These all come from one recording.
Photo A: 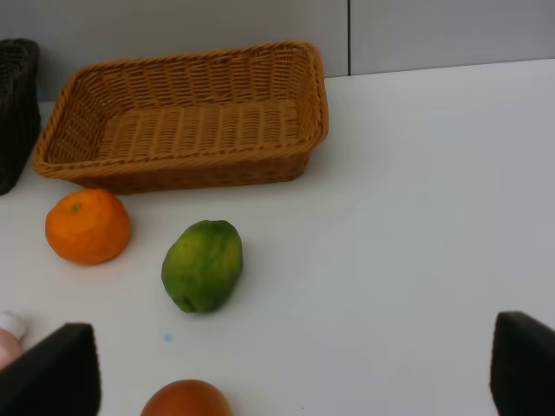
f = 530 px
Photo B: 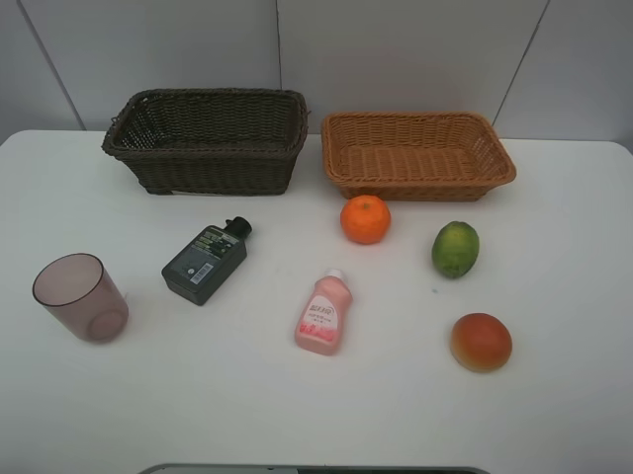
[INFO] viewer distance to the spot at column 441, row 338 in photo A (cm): 41.4
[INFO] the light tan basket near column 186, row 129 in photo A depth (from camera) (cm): 63.6
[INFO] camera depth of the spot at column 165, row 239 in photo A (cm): 51.7
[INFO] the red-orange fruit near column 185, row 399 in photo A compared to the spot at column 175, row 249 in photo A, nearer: red-orange fruit near column 185, row 399 in photo A
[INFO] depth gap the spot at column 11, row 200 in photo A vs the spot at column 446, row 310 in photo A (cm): 14.8
